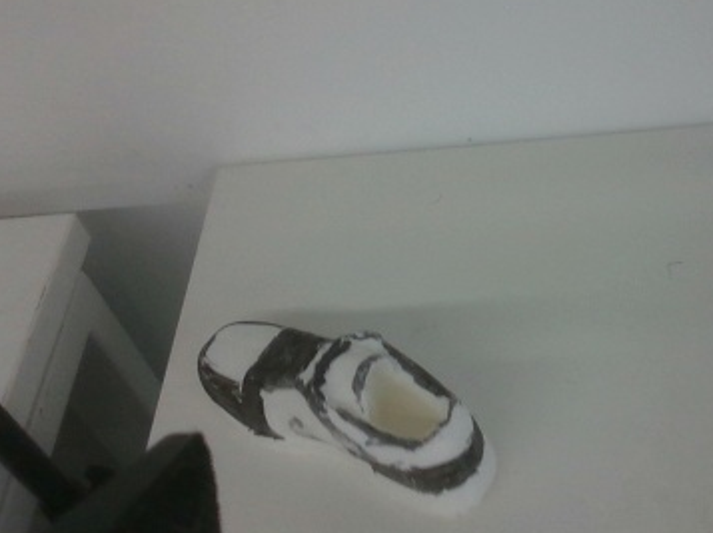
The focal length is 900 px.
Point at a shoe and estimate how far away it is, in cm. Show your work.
Position in the image: (348, 408)
Edge pixels: (331, 449), (379, 335)
Span in the image = √((379 - 331)² + (449 - 335)²) = 124 px
Real span ≈ 5.6 cm
Depth = focal length × real span / span in the image = 900 × 5.6 / 124 = 40.6 cm
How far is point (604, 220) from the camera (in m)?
0.544
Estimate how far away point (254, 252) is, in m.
0.563
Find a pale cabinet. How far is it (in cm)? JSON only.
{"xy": [8, 304], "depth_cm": 55.9}
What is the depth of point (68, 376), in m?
0.568
